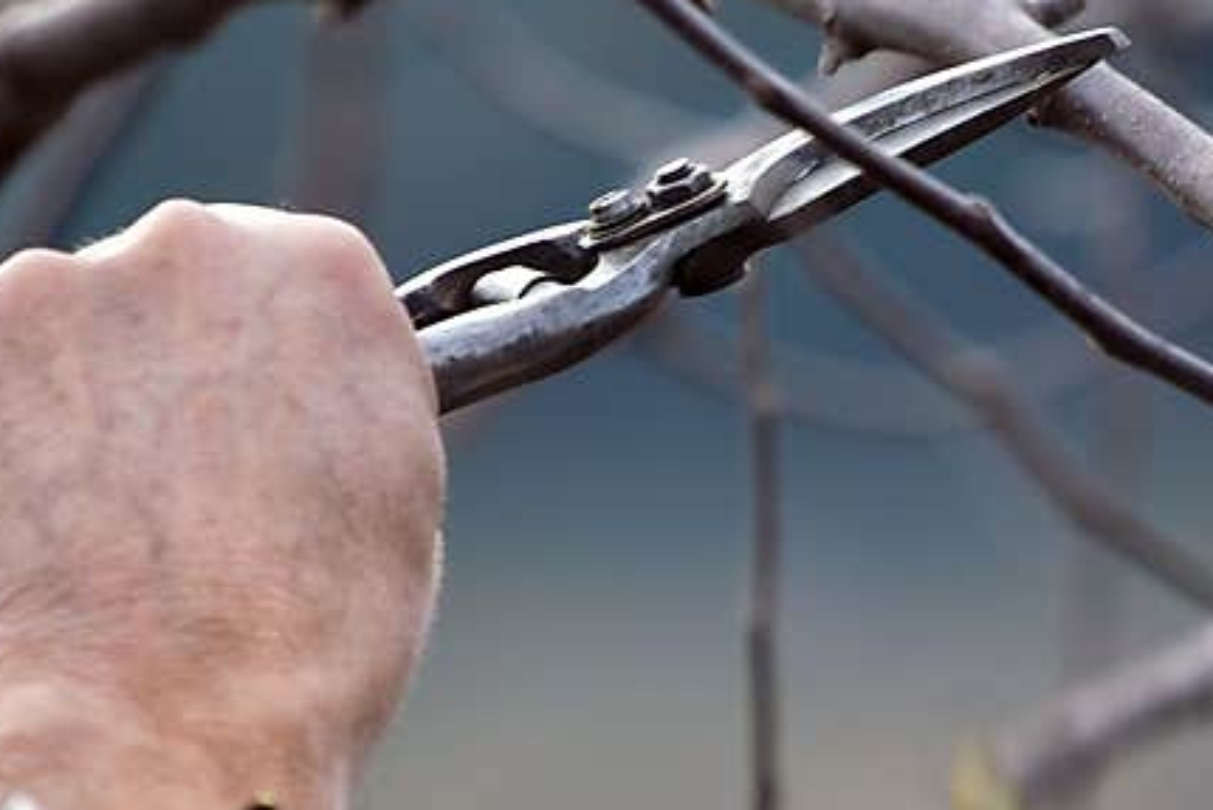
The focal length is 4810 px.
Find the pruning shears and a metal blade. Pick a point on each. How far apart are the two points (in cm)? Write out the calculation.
Pruning shears: at (667, 244), depth: about 68.0 cm
Metal blade: at (909, 128), depth: about 66.4 cm
Offset across the image: about 3.7 cm
Depth offset = 68.0 - 66.4 = 1.6 cm
Total distance = sqrt(offset across the image^2 + depth offset^2) = sqrt(3.7^2 + 1.6^2) = 4.0 cm
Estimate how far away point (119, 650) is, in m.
0.591
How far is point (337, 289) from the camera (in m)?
0.624
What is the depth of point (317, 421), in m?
0.613
